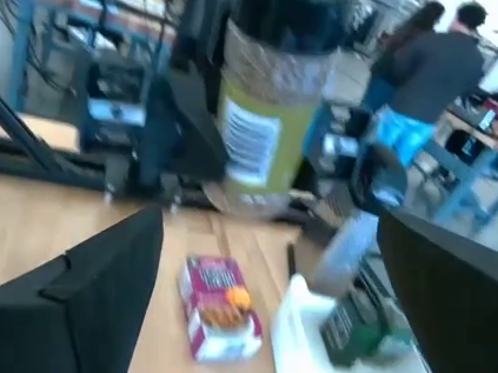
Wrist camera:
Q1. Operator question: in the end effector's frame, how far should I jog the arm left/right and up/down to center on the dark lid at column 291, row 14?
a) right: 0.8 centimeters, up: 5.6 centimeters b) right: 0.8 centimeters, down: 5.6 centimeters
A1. a

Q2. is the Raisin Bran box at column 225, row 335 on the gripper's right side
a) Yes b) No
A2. b

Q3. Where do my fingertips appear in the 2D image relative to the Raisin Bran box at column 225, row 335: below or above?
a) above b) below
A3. a

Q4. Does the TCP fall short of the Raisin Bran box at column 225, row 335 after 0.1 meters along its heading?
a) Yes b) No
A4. a

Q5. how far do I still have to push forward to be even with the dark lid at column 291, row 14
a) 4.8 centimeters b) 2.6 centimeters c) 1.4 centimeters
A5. a

